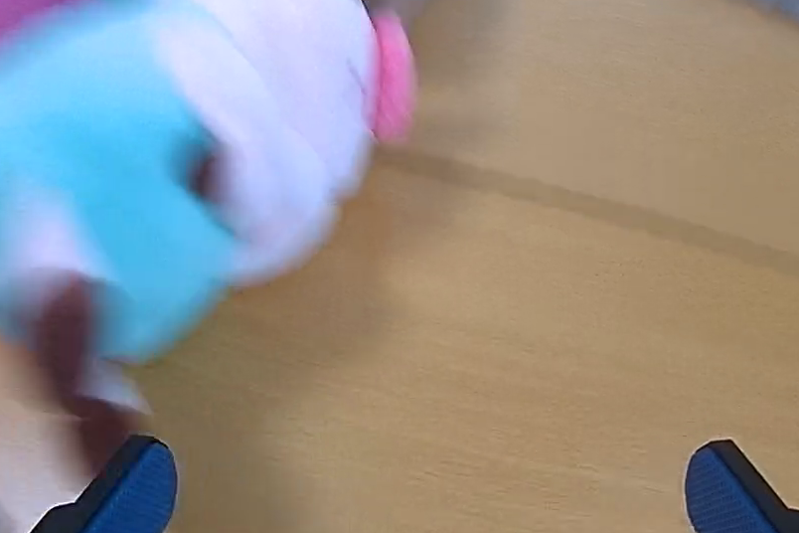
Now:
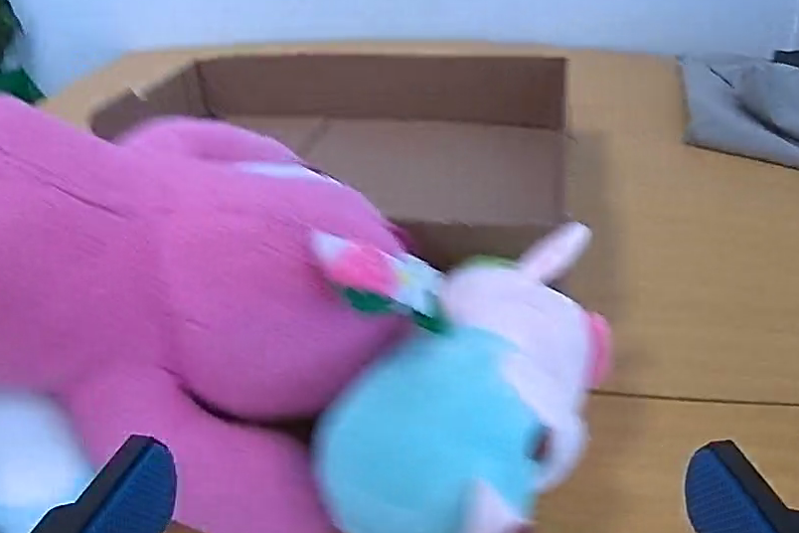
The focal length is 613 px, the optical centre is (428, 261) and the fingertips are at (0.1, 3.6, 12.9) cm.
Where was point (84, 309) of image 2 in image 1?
out of view
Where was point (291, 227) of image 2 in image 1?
out of view
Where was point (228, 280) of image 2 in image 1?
out of view
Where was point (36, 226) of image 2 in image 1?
out of view
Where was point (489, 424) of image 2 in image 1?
[111, 116]
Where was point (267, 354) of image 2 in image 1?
out of view
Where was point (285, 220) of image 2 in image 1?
out of view
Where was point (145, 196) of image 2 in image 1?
out of view
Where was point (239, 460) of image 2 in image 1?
out of view
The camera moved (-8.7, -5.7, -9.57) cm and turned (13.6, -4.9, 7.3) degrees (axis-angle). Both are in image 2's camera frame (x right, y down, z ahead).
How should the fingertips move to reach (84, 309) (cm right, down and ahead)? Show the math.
Match in image 1: out of view, so can't triangulate
Depth ≈ 21.1 cm
Right of the camera ≈ -13.4 cm
Down from the camera ≈ 1.9 cm
From the fingertips = (right, down, depth) − fingertips = (-13.4, 1.9, 21.1) − (0.1, 3.6, 12.9) = (-13.5, -1.7, 8.2) cm
Between the fingers? no
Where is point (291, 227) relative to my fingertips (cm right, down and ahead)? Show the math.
Match in image 1: out of view, so can't triangulate
Depth ≈ 25.1 cm
Right of the camera = (x − centre x) × depth ÷ focal length = (291 − 428) × 25.1 ÷ 613 = -5.6 cm
Down from the camera = (y − centre y) × depth ÷ focal length = (227 − 261) × 25.1 ÷ 613 = -1.4 cm
From the fingertips = (right, down, depth) − fingertips = (-5.6, -1.4, 25.1) − (0.1, 3.6, 12.9) = (-5.7, -5.0, 12.2) cm
Between the fingers? no
